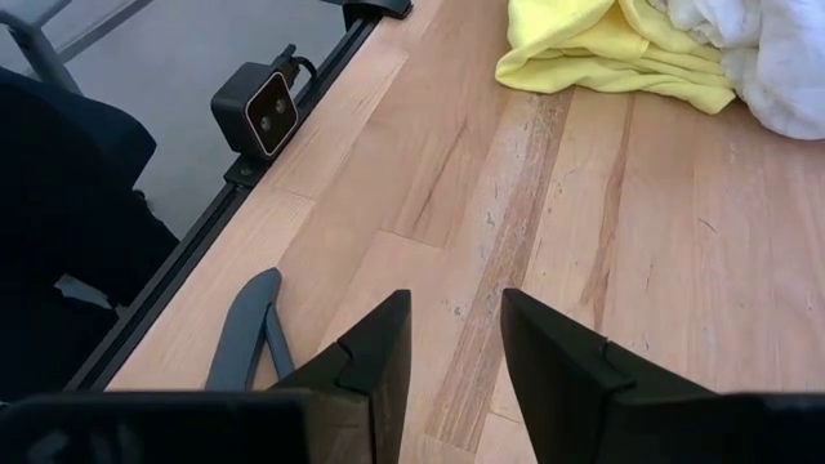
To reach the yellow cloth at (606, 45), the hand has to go right.
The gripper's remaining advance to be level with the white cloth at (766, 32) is 20.9 centimeters.
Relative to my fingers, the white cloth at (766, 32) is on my right.
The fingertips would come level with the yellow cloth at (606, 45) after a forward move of 24.9 centimeters.
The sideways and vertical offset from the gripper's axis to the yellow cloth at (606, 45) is 13.5 centimeters right and 8.0 centimeters up.
